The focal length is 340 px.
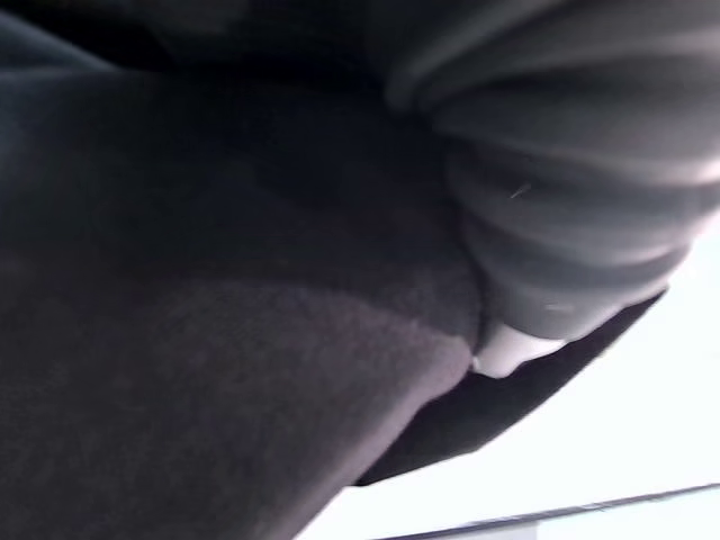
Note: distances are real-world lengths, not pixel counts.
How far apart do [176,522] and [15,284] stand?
0.06 meters

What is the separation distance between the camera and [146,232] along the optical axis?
0.252 feet

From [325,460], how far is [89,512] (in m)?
0.04

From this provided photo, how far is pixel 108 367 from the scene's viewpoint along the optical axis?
0.220 ft

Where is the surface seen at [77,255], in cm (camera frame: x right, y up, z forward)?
(-6.3, 0.5, 7.3)

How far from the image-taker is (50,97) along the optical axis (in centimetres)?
8.5

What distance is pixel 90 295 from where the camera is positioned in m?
0.07

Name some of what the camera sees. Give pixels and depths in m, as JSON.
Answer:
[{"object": "black cloth", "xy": [201, 338], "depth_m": 0.071}]

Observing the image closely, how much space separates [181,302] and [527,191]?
73mm

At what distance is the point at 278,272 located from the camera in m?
0.08

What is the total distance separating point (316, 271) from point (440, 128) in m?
0.04

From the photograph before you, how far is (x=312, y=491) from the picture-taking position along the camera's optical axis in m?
0.07

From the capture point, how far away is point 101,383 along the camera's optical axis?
0.07 meters

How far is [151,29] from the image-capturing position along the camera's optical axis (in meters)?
0.09

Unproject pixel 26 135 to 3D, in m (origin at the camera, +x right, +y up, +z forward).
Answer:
(-0.082, 0.035, 0.081)
